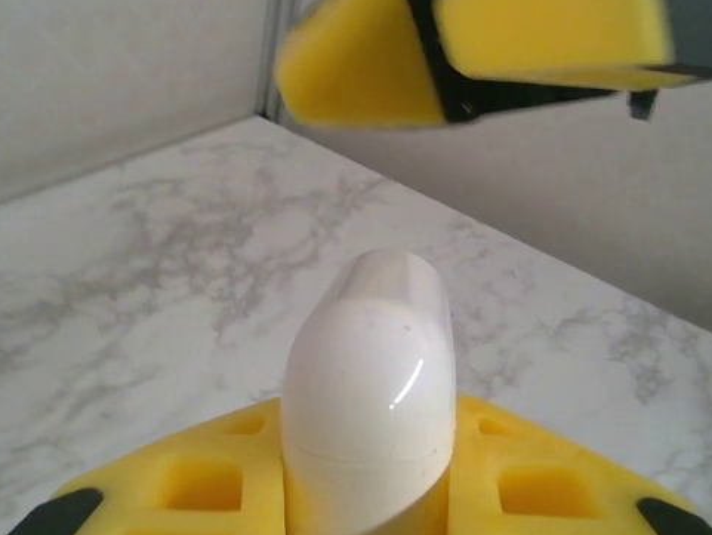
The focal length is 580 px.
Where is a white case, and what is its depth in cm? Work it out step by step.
Location: (367, 403)
Endpoints: (281, 430), (455, 430)
Size in pixels = 455 - 281 = 174 px
Real size ≈ 2.0 cm
Distance from the camera = focal length * real size / size in pixels = 580 * 2.0 / 174 = 6.7 cm
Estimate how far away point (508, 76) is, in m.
0.11
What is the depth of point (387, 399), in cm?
6.2
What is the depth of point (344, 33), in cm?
16.7
